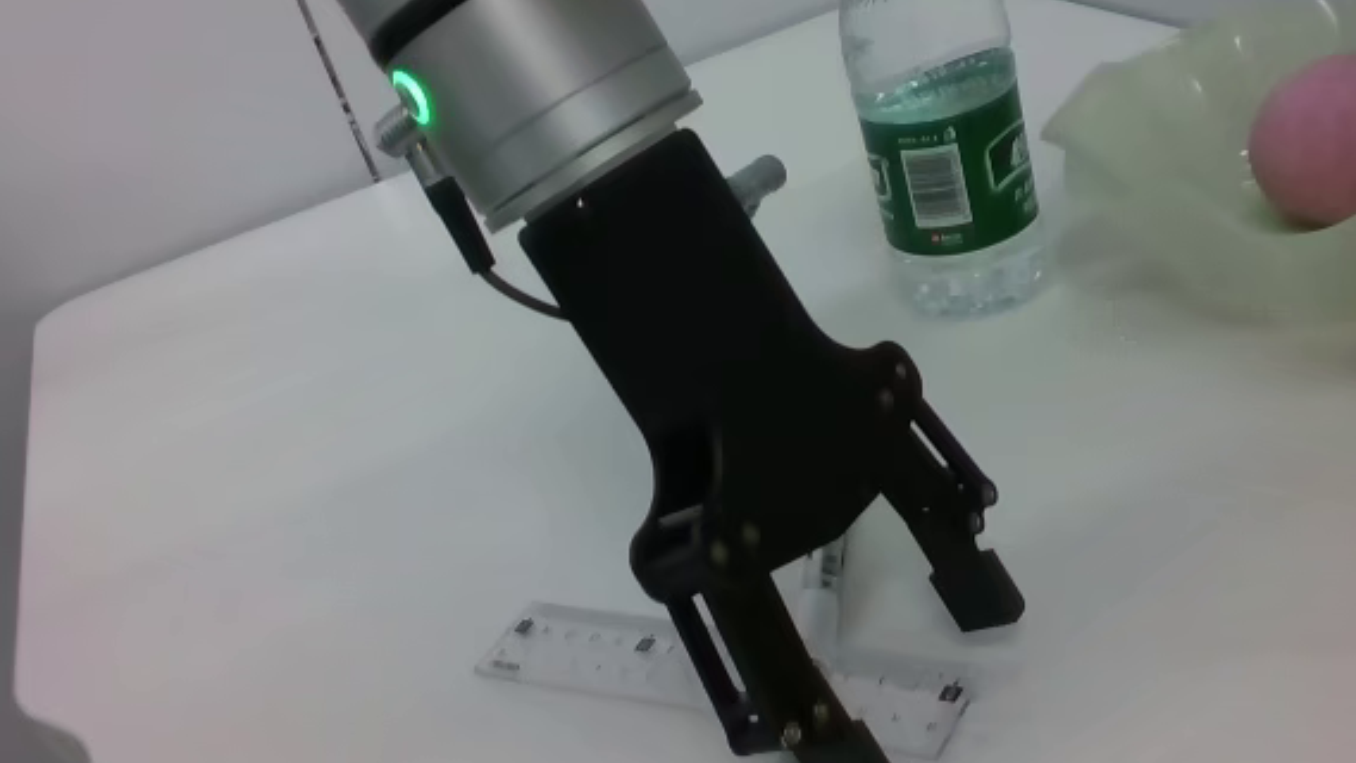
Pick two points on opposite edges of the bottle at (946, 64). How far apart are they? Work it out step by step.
Actual size ~ 5.7 cm
Endpoints: (852, 84), (1011, 52)
Size in the image = sqrt((1011 - 852)**2 + (84 - 52)**2) = 162 px
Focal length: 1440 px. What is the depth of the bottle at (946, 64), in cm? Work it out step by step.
Distance from the camera = focal length * actual size / size in the image = 1440 * 5.7 / 162 = 50.7 cm
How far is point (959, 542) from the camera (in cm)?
36.9
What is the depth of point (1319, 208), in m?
0.52
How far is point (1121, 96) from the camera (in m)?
0.57
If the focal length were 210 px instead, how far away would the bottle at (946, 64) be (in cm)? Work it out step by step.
Distance from the camera = focal length * actual size / size in the image = 210 * 5.7 / 162 = 7.4 cm
